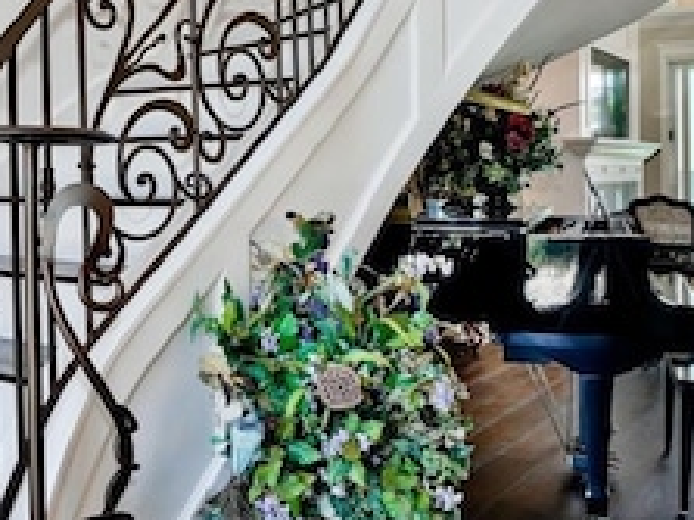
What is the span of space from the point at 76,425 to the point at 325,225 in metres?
0.75

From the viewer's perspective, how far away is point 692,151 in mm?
10015

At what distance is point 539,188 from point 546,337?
404 cm

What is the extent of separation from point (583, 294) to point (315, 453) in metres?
1.33

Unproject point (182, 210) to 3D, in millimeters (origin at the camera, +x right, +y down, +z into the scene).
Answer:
(-440, -143, 2432)

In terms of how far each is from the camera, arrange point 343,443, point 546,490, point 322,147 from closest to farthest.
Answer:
1. point 343,443
2. point 322,147
3. point 546,490

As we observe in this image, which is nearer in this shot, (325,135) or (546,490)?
(325,135)

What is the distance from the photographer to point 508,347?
3056 millimetres

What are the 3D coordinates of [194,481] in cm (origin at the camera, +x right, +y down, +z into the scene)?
(-35, 50, 217)

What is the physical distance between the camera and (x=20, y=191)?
5.42 feet

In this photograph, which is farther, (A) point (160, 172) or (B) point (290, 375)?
(A) point (160, 172)

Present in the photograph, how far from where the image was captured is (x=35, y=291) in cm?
159

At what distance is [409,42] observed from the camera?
268 centimetres

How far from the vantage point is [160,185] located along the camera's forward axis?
2.74m

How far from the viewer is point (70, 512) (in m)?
1.83

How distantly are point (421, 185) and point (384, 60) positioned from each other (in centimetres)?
190

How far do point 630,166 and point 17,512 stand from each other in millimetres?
8398

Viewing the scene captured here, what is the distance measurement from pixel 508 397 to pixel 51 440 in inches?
131

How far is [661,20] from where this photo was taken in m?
9.81

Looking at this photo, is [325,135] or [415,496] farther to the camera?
[325,135]

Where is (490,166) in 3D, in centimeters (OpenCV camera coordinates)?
(74, -49, 457)

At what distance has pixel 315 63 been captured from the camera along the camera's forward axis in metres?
2.74

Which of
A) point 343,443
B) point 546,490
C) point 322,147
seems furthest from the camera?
point 546,490
